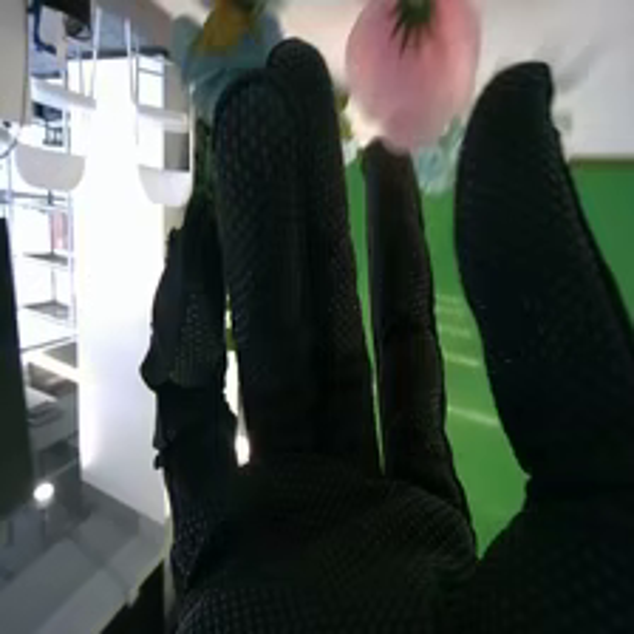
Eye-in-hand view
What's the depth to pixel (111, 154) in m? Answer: 2.82 m
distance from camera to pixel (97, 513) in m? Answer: 3.22 m
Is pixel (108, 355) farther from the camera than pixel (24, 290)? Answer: no
